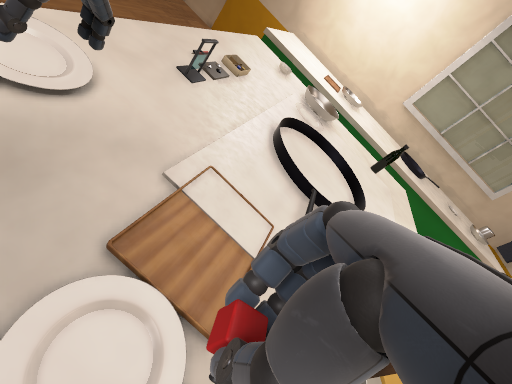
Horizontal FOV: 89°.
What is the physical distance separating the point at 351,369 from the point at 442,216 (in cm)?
365.2

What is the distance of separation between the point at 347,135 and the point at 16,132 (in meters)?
2.167

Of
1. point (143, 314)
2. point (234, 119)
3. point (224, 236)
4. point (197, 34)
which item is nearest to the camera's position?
point (143, 314)

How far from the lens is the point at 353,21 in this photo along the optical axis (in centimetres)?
366.2

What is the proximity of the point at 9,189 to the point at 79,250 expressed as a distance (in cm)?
15.6

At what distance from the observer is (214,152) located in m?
0.866

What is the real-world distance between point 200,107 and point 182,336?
791 mm

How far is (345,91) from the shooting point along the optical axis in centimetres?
322.8

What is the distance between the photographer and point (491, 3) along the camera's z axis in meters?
3.122

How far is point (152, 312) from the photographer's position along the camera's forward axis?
465 millimetres

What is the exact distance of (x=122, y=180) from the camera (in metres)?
0.600

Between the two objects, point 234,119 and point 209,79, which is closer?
point 234,119

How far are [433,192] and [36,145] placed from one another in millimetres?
4003

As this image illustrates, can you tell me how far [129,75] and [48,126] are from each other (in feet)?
1.195

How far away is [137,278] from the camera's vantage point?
1.632 ft

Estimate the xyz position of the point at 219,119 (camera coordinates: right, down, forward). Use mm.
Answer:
(-145, -288, 1036)

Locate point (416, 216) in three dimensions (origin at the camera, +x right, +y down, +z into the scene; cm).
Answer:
(193.6, 29.5, 314.2)

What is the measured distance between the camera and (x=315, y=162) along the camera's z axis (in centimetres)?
138.1

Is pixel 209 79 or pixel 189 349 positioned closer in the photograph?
pixel 189 349

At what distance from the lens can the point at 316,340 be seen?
6.6cm

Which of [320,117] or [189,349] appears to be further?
[320,117]

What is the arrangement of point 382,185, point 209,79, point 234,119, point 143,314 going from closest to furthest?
point 143,314 < point 234,119 < point 209,79 < point 382,185

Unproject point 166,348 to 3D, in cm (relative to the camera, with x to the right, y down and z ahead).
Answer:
(-15.3, 26.8, 44.6)
